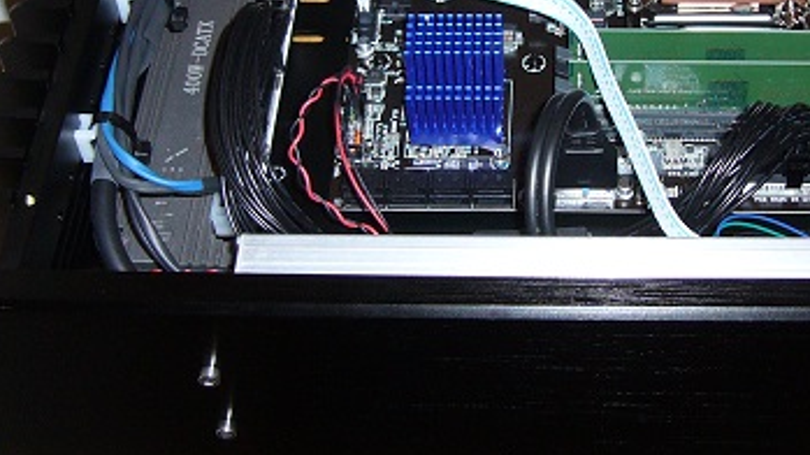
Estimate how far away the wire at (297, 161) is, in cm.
58.8
